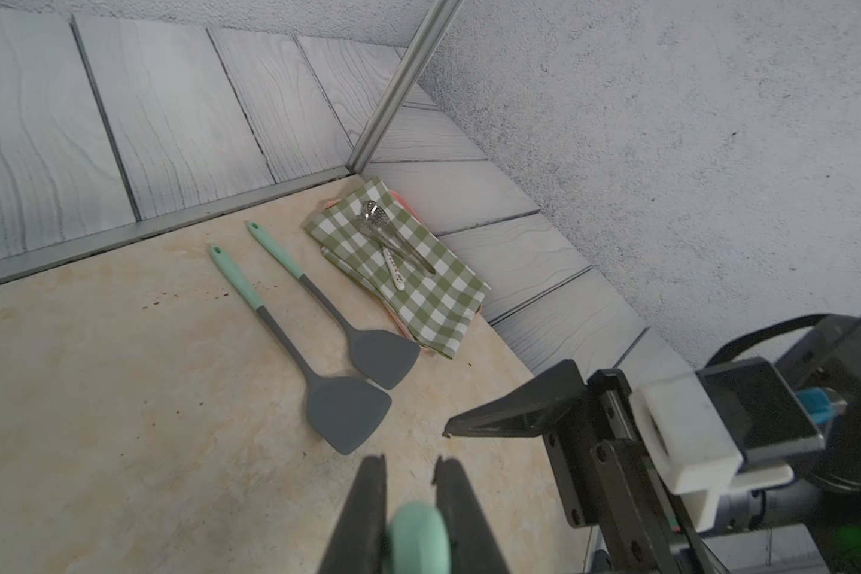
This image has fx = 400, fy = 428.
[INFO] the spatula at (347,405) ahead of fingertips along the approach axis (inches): 12
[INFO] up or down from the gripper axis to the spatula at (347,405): down
